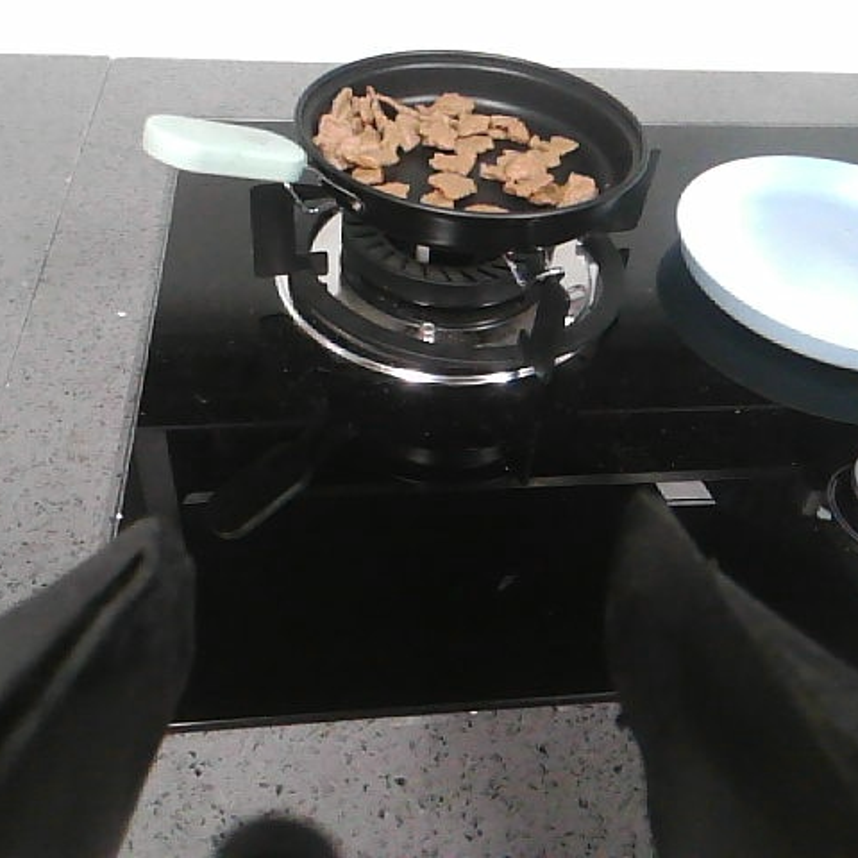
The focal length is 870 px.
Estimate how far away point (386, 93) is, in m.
0.462
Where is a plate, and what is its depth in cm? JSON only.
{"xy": [846, 263], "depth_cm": 48.8}
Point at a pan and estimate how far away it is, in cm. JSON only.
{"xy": [556, 102], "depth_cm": 45.9}
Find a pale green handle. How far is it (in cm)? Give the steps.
Pixel: (188, 143)
Endpoints: (144, 138), (307, 161)
Span in the image = √((307 - 144)² + (161 - 138)²) = 165 px
True span ≈ 6.2 cm
Depth = focal length · true span / span in the image = 870 · 6.2 / 165 = 32.7 cm
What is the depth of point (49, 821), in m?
0.079
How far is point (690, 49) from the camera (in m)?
0.697
